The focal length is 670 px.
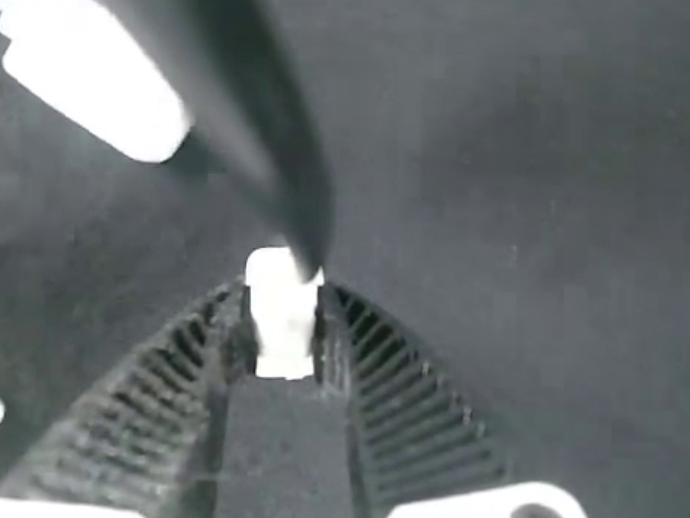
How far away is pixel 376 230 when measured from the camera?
8.01 inches

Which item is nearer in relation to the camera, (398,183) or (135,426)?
(135,426)

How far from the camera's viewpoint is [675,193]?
20.4 cm

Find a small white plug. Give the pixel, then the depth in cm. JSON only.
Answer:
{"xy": [282, 296], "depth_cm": 12.2}

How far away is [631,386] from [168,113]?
0.159 meters

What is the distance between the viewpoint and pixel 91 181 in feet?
0.653

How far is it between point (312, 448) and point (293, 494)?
1.6cm

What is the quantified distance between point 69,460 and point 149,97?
11.6cm

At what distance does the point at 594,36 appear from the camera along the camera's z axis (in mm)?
197

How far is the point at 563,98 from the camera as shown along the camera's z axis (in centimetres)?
19.9

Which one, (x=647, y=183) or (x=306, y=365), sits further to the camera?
(x=647, y=183)

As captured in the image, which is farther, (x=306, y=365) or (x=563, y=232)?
(x=563, y=232)

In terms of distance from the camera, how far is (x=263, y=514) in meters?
0.214

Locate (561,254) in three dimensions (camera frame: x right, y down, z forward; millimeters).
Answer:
(65, -2, 206)

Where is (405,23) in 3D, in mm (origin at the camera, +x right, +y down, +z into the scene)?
(18, -69, 195)

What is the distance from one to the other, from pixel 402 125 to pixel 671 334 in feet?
0.337

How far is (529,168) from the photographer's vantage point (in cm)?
20.2

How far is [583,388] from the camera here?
0.212 m
